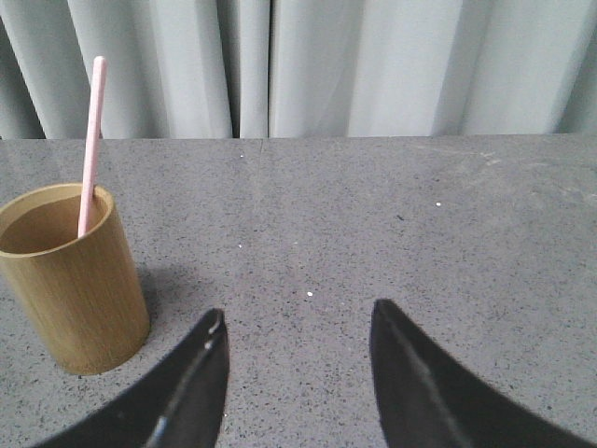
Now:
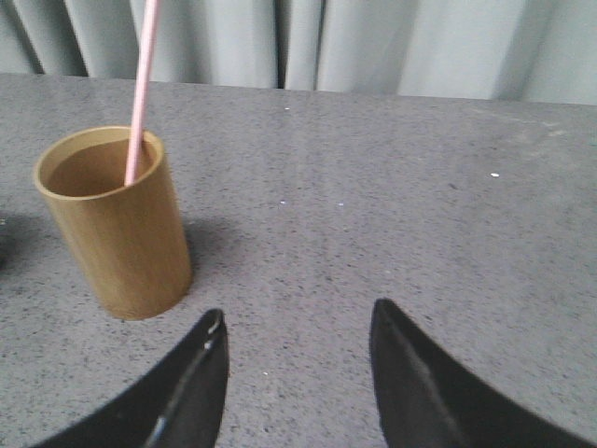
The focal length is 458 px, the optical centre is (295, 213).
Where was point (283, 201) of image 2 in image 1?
[239, 244]
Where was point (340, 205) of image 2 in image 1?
[296, 244]
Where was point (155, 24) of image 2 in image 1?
[99, 87]
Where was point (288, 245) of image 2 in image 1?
[246, 285]
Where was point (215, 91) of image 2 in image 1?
[171, 144]
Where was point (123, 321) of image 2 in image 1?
[80, 377]
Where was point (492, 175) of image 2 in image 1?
[436, 204]
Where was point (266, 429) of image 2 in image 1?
out of view
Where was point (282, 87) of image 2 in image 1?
[236, 137]
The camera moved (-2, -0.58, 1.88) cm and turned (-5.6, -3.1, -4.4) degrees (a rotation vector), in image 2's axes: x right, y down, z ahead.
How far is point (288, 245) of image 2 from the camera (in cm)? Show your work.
Match in image 1: (246, 285)
Lens distortion: small
Without the rotation = (246, 285) rotated by (5.6, 3.1, 4.4) degrees = (268, 237)
Parallax in x = 268 - 288 = -20 px
Pixels from centre = 268 - 295 = -27 px
Depth = (focal length * move right - pixels from centre * move ahead) / parallax = (458 * (-2) - (-27) * 1.88) / (-20) = (-916 - (-50.76)) / (-20) = -865.24 / (-20) = 43.3 cm
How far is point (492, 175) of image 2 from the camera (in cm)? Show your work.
Match in image 1: (436, 204)
Lens distortion: small
Without the rotation = (436, 204) rotated by (5.6, 3.1, 4.4) degrees = (467, 171)
Parallax in x = 467 - 492 = -25 px
Pixels from centre = 467 - 295 = 172 px
Depth = (focal length * move right - pixels from centre * move ahead) / parallax = (458 * (-2) - 172 * 1.88) / (-25) = (-916 - 323.36) / (-25) = -1239.36 / (-25) = 49.6 cm
